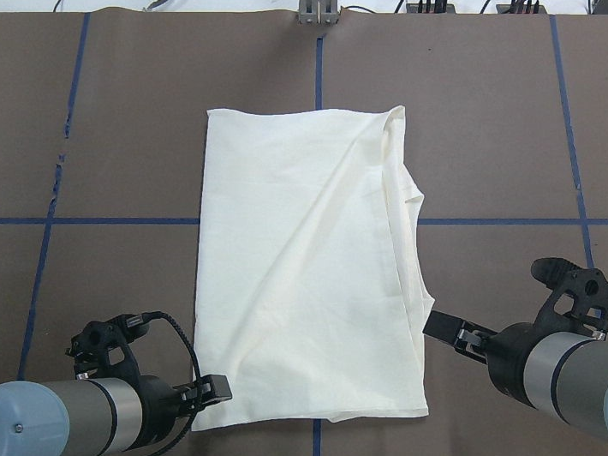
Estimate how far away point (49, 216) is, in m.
0.89
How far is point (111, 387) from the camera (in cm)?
56.4
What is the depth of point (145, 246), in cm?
88.5
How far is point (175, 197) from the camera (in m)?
0.91
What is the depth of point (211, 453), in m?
0.78
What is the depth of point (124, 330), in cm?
62.2
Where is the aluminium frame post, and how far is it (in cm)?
(317, 4), 99.1 cm
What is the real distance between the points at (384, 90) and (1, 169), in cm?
61.8
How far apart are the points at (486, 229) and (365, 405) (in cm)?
32.8
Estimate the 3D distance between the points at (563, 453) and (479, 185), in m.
0.41
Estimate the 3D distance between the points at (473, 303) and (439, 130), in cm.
29.5
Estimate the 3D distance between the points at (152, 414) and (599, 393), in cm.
41.3
